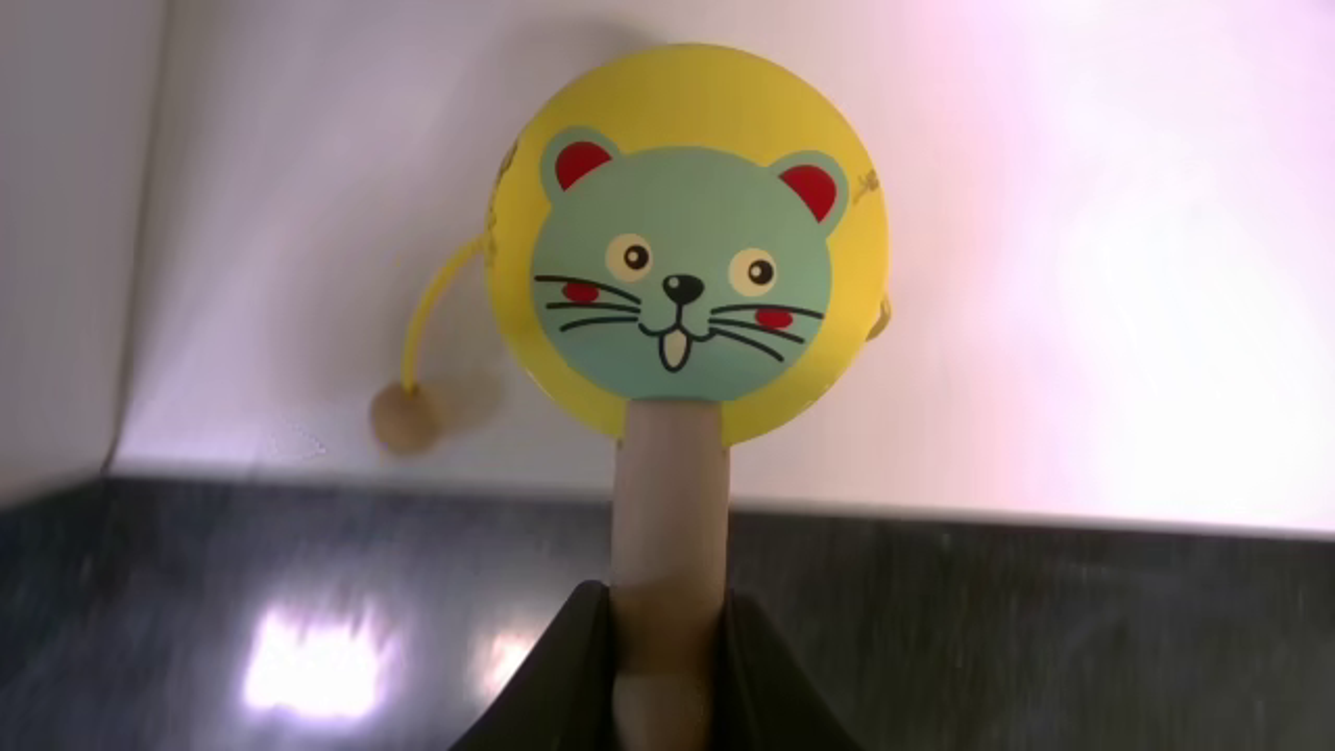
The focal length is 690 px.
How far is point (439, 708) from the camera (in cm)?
20.9
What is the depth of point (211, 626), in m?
0.19
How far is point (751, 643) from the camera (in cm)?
8.0
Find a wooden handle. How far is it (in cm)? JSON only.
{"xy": [670, 489], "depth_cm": 8.2}
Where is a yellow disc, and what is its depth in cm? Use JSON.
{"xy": [689, 243], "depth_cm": 7.8}
